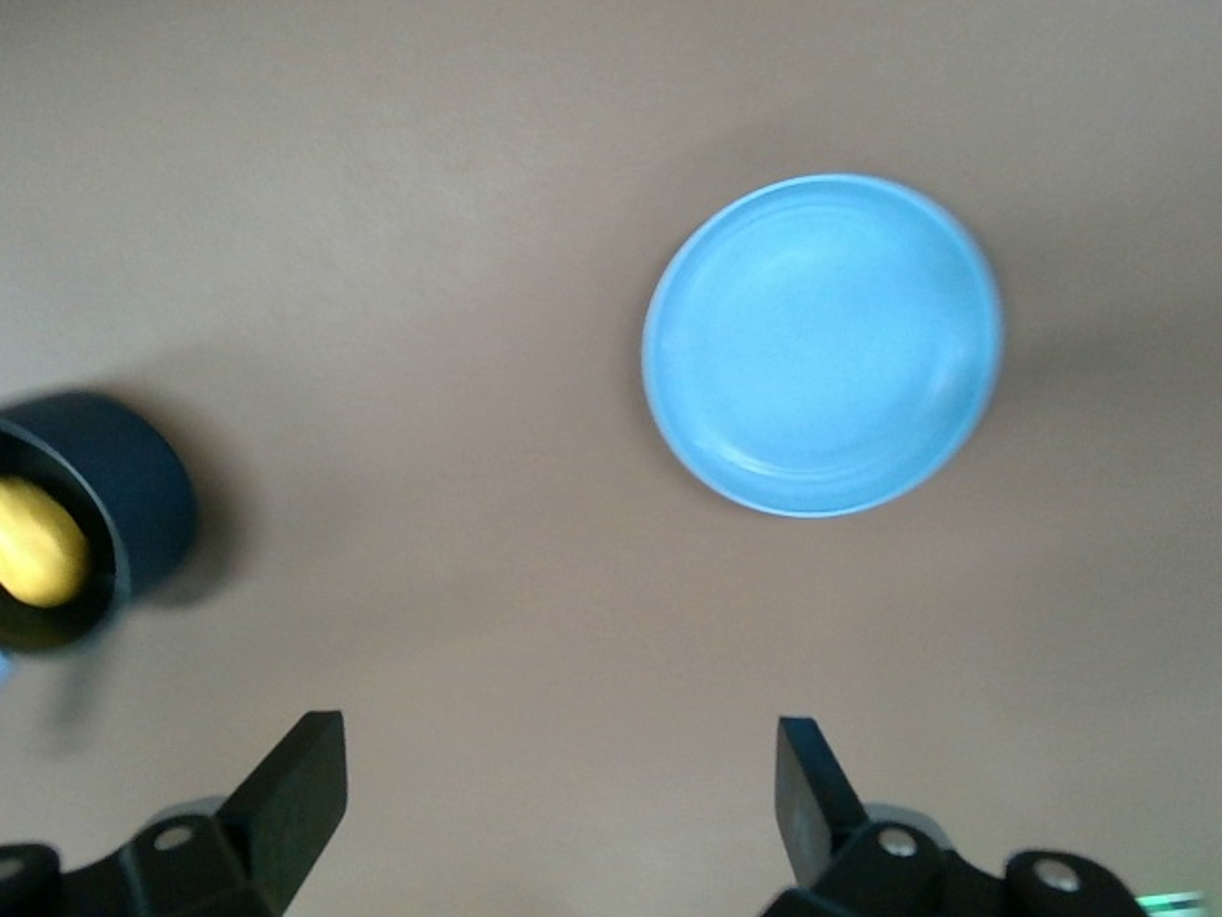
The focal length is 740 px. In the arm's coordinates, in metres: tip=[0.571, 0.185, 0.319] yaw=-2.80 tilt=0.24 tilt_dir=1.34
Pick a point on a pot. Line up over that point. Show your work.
Pot: at (134, 501)
Spot straight below the gripper: (656, 407)
Gap right in the image ≈ -0.334 m
Gap up in the image ≈ -0.062 m
Image right, in the arm's axes = (cos(yaw), sin(yaw)) = (cos(-2.80), sin(-2.80)) = (-0.942, -0.335)
Image up, in the arm's axes = (-sin(yaw), cos(yaw)) = (0.335, -0.942)
Move = gap right × image right + gap up × image up = -0.334 × (-0.942, -0.335) + (-0.062) × (0.335, -0.942) = (0.294, 0.170) m
Target = tip + move = (0.571, 0.185) + (0.294, 0.170) = (0.865, 0.355) m
Distance to move = √(0.294² + 0.170²) = 0.340 m
Lined up to begin with (within 0.02 m)? 0.340 ≥ 0.02, so no
